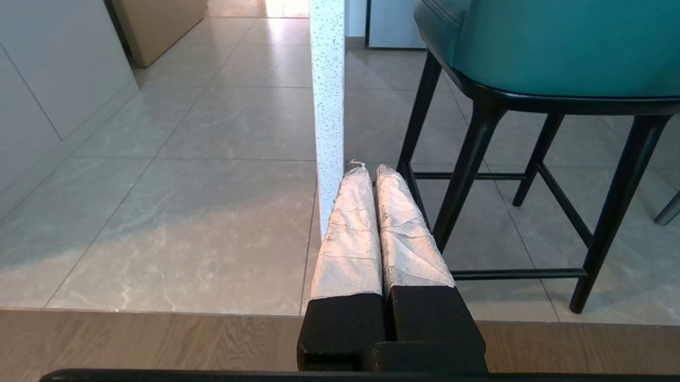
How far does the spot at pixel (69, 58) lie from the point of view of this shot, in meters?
Around 1.241 meters.
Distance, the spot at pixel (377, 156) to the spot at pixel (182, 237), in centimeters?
Around 70.3 centimeters.
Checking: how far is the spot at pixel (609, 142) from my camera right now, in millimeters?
Around 1358 millimeters.
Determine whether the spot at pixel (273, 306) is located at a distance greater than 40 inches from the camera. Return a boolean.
False
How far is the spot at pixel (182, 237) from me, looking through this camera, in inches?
Around 38.0 inches.
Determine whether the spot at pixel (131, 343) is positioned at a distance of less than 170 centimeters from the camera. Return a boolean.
True
